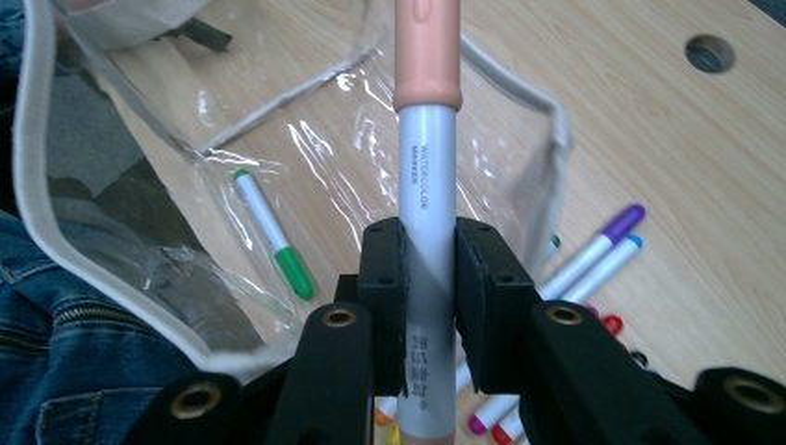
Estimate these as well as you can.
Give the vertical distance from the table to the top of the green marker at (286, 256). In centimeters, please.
1.6 cm
